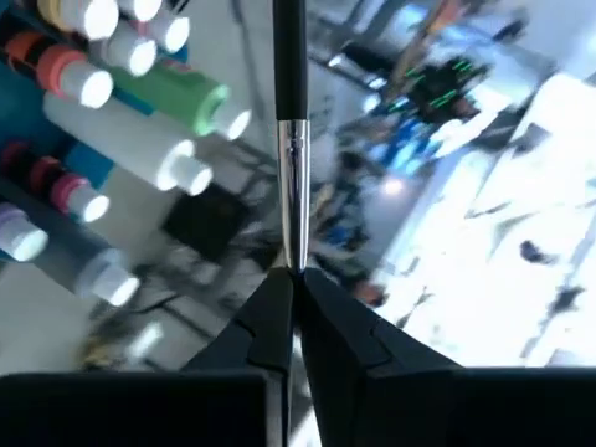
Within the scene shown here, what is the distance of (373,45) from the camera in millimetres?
3075

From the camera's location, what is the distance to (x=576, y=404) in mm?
37

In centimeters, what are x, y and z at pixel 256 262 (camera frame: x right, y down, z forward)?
(-31.7, 29.2, 302.9)

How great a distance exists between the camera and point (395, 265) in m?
3.424

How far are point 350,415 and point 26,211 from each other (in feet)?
1.099

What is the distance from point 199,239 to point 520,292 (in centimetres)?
248.0

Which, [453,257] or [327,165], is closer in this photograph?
[453,257]

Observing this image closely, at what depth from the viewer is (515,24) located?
136.49 inches

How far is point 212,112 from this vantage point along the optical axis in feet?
1.121

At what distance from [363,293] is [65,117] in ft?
10.606

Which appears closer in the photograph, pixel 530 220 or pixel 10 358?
pixel 10 358

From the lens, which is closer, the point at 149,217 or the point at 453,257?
the point at 149,217

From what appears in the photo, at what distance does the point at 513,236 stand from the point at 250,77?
2385 millimetres

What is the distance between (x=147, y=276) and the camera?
2859 millimetres

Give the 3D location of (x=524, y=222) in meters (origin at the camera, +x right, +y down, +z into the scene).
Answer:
(1.790, -0.006, 3.347)

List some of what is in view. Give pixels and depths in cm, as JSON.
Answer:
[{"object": "thin paintbrush", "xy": [289, 112], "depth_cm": 9.3}]

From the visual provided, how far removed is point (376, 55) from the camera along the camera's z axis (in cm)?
312.1

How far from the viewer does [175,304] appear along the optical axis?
327.4 cm
